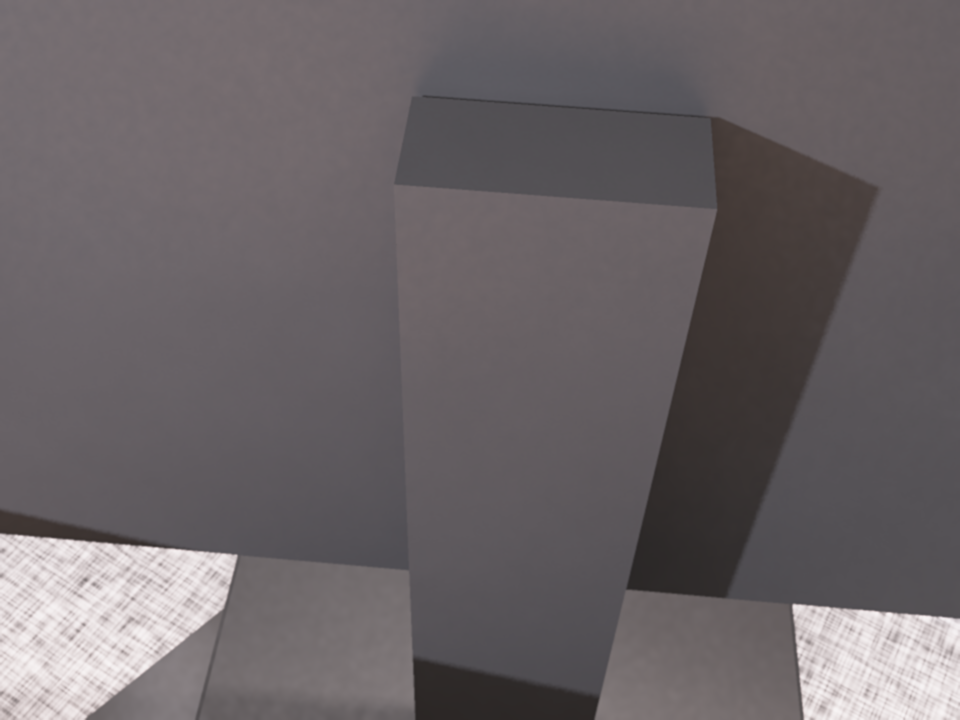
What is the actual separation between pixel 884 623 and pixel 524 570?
232 mm

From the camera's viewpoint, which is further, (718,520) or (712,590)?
(712,590)

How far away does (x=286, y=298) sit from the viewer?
26.1 centimetres

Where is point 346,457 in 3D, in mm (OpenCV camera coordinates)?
(-35, 26, 305)

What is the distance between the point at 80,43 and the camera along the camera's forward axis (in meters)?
0.21

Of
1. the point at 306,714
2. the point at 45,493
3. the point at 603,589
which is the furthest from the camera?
the point at 306,714

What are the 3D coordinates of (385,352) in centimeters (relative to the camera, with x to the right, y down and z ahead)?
(-2.2, -0.2, 27.2)

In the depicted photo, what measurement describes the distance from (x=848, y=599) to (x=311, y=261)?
0.625 feet

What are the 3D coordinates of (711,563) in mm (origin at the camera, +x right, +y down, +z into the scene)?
(66, 58, 329)

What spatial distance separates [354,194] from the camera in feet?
0.77

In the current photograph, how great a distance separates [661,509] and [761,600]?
0.182ft

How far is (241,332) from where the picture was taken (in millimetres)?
271

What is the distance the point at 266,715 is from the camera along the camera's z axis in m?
0.42

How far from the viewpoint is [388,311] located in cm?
26.1

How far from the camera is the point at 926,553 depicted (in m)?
0.32

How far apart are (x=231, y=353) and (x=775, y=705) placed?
0.26 m

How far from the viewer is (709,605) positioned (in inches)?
17.72

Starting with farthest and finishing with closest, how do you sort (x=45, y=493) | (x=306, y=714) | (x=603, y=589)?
(x=306, y=714) > (x=45, y=493) > (x=603, y=589)

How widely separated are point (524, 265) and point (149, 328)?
10.7 cm

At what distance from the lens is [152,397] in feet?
0.96

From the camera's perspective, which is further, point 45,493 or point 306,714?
point 306,714

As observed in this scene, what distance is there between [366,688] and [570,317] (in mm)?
249
